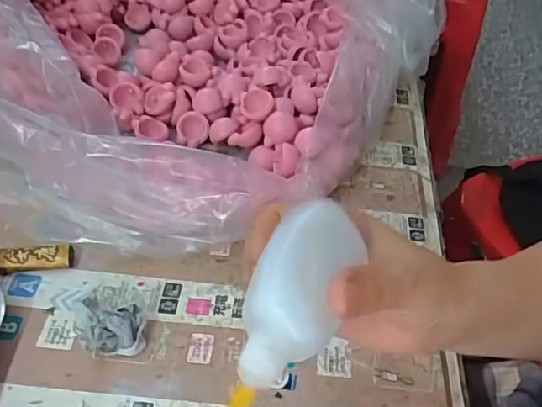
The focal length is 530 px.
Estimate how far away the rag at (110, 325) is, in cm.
35.8
